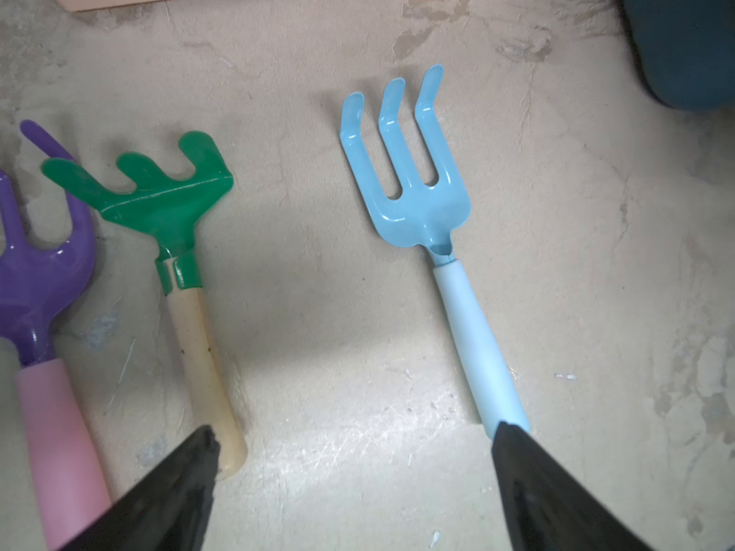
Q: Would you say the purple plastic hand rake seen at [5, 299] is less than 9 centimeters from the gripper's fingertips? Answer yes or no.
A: no
